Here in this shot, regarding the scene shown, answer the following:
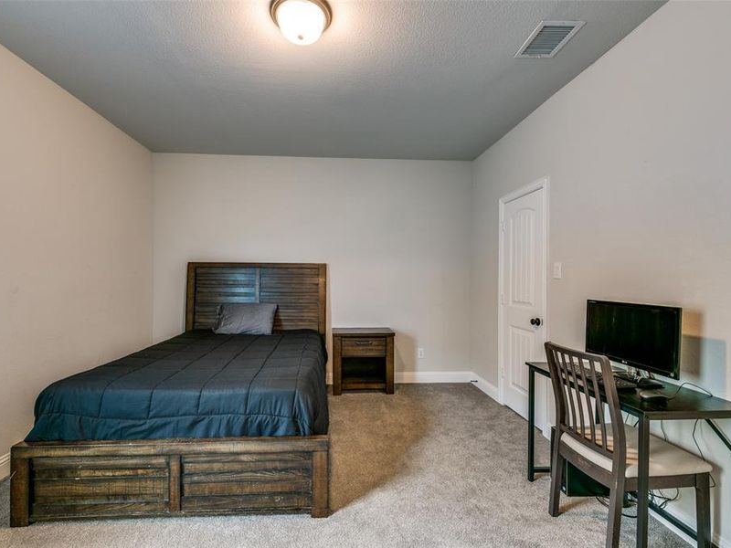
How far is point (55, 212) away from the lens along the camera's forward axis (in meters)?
2.51

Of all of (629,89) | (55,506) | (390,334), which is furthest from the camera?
(390,334)

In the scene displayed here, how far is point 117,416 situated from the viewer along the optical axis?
1.77 m

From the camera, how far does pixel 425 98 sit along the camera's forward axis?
2744mm

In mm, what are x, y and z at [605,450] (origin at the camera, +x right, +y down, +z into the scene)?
(1017, 754, 1607)

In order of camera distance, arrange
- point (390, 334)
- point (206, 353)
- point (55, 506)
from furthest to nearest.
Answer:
point (390, 334) > point (206, 353) > point (55, 506)

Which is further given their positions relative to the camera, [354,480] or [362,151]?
[362,151]

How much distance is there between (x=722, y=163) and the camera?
65.0 inches

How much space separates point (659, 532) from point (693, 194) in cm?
163

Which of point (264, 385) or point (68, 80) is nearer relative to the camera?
point (264, 385)

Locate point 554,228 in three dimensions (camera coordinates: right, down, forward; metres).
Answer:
(1.40, -0.34, 2.79)

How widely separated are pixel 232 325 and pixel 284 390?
197 cm

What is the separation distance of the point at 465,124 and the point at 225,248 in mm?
2776

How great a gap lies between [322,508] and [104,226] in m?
2.92

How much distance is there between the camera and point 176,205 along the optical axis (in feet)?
13.0

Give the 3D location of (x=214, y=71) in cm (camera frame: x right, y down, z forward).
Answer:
(-99, -132, 233)

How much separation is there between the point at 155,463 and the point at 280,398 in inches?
26.2

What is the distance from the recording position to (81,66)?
2270mm

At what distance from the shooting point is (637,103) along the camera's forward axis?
81.5 inches

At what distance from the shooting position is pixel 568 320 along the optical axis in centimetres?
261

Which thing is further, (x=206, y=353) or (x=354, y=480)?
(x=206, y=353)

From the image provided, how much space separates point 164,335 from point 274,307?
51.4 inches

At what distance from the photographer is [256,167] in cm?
406
